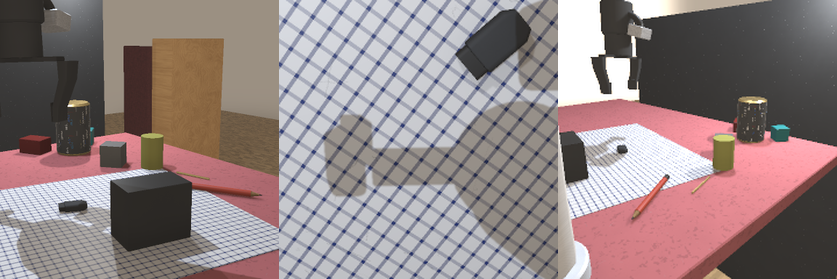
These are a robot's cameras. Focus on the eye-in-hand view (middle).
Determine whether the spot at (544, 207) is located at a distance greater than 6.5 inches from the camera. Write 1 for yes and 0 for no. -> 1
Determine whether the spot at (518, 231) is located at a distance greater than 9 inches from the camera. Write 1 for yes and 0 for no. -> 1
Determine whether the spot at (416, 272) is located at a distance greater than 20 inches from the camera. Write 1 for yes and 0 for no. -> 0
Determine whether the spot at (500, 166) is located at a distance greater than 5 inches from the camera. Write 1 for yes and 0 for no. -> 1
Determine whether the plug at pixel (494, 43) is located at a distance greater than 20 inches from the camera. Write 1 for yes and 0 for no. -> 0
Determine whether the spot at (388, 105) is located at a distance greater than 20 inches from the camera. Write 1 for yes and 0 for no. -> 0
